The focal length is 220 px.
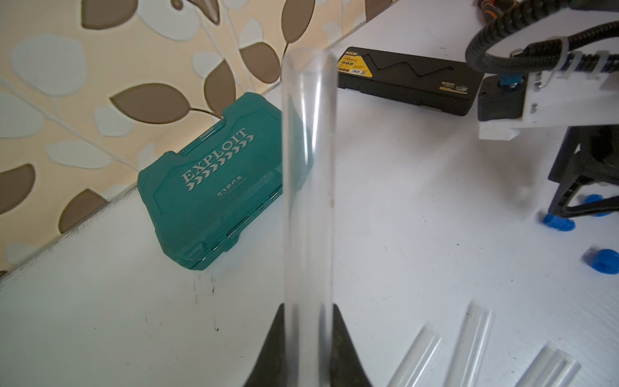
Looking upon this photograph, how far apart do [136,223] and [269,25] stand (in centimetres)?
41.8

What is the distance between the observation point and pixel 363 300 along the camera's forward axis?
9.52 inches

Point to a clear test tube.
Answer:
(307, 187)

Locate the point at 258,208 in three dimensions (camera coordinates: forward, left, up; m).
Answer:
(0.291, 0.068, -0.019)

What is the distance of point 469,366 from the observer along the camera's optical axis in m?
0.200

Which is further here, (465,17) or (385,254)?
(465,17)

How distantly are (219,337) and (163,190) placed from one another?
199 millimetres

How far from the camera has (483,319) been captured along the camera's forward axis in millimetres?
214

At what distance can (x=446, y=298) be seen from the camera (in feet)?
0.748

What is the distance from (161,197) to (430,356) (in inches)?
14.40

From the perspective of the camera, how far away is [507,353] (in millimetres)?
199

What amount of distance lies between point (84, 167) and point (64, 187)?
46 millimetres

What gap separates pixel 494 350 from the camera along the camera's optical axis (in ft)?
0.662

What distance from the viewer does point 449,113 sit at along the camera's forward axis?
0.342 metres

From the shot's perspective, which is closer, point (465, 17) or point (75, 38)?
point (75, 38)

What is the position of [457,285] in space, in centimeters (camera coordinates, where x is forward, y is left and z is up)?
(23.1, -15.9, -9.3)

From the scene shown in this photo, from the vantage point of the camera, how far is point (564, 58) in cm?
16.0

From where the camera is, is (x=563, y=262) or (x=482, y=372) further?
(x=563, y=262)
